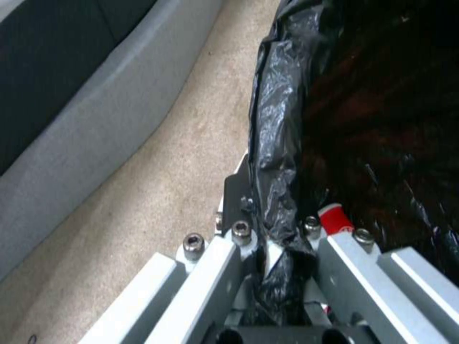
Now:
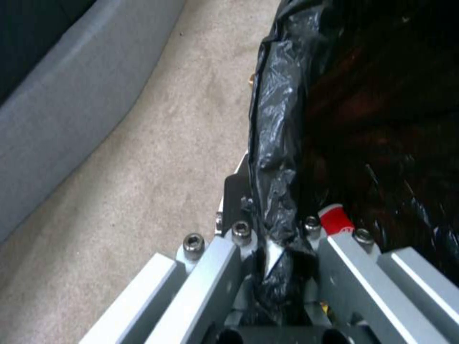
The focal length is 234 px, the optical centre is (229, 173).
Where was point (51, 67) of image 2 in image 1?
[98, 84]
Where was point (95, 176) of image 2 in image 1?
[128, 184]
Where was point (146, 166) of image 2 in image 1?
[176, 178]
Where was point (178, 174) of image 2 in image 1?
[206, 188]
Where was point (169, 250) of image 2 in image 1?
hidden
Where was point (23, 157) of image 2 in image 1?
[68, 164]
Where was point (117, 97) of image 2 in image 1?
[151, 111]
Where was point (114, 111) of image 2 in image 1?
[147, 124]
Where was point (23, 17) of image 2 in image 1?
[80, 41]
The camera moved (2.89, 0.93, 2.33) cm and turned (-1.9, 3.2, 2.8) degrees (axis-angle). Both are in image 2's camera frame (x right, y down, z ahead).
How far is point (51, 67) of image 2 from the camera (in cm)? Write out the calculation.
In image 1: (98, 84)
Lens distortion: small, but non-square pixels can throw off triangulation
Depth by eye ≈ 40.4 cm
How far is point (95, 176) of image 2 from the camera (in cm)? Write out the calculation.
In image 1: (128, 184)
Lens distortion: small
With the camera's turn undone = (128, 184) rotated by (1.9, -3.2, -2.8) degrees = (113, 182)
Shift in x = 113 - 95 = 18 px
Pixels from centre = 113 - 229 = -116 px
Depth = (focal length * move right - pixels from centre * move ahead) / shift = (234 * 2.89 - (-116) * 2.33) / 18 = (676.26 - (-270.28)) / 18 = 946.54 / 18 = 52.6 cm
